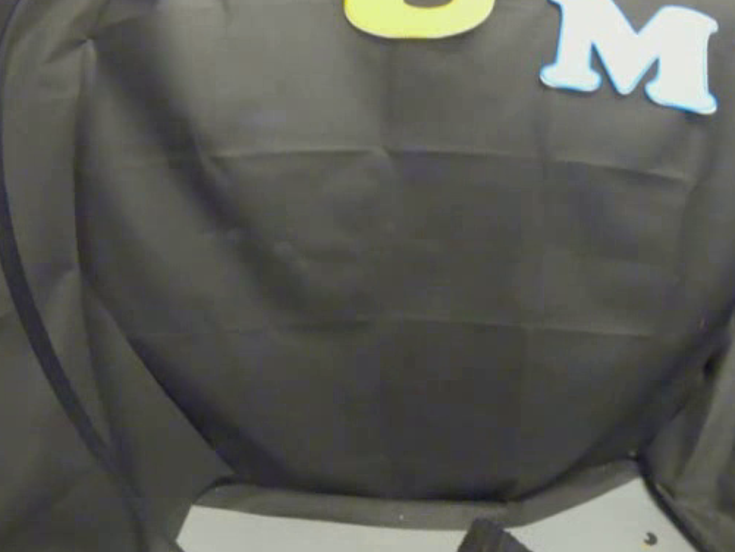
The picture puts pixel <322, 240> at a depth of 44.6 cm.
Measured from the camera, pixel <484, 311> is 45.0 cm away.
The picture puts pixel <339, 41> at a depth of 38.1 cm.
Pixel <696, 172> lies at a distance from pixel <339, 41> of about 35.9 cm.
